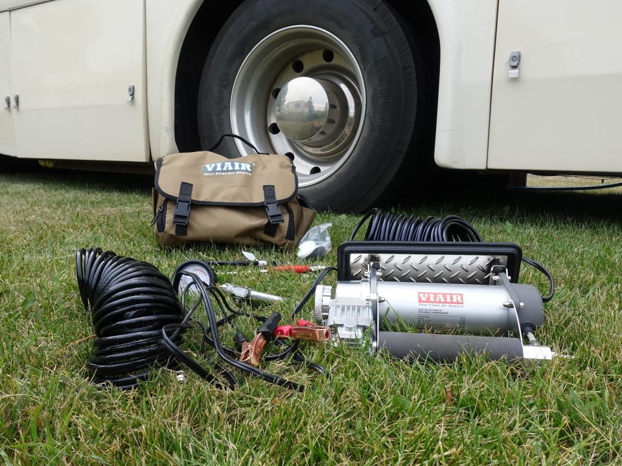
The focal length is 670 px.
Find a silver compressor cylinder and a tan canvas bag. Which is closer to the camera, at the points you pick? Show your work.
Silver compressor cylinder: pixel (429, 309), depth ≈ 102.9 cm
Tan canvas bag: pixel (228, 200), depth ≈ 156.1 cm
Compare the depths: 102.9 < 156.1
Closer: silver compressor cylinder
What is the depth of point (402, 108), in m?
1.796
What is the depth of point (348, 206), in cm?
189.4
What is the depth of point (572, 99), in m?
1.536
